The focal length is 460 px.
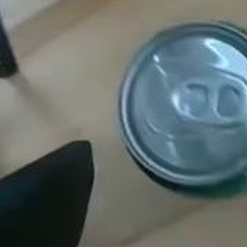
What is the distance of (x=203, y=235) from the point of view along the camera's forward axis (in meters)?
0.26

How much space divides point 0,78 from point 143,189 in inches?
4.66

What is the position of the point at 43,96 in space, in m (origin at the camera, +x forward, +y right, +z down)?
(0.306, -0.050, -0.018)

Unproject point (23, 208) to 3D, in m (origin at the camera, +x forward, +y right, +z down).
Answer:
(0.079, -0.016, 0.013)

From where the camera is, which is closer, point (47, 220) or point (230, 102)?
point (47, 220)

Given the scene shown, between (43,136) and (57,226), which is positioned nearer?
(57,226)

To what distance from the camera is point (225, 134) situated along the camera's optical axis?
0.14 m

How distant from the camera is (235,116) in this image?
143 mm

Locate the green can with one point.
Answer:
(206, 107)

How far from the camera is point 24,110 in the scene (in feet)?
1.01

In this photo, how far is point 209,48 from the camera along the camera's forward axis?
14.8 centimetres

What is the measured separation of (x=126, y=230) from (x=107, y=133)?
0.192 feet

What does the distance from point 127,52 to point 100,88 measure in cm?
2.8

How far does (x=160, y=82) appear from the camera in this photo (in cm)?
15.2

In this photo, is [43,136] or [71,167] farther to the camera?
[43,136]

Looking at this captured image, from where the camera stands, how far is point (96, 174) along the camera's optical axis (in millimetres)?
287

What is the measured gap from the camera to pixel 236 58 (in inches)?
5.72

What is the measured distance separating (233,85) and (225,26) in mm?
21
